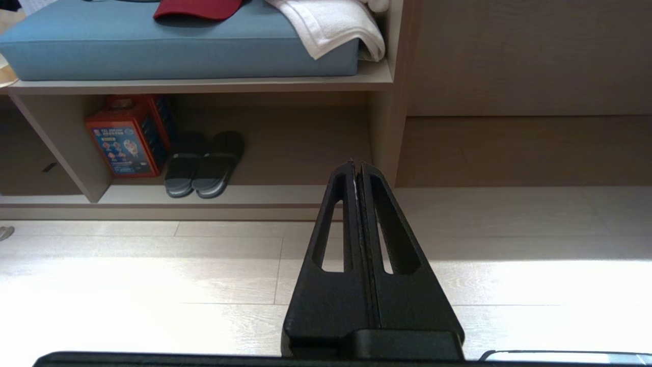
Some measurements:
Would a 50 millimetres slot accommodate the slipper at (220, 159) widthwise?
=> No.
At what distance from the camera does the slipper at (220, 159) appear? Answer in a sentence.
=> Measured from the camera, the slipper at (220, 159) is 0.992 metres away.
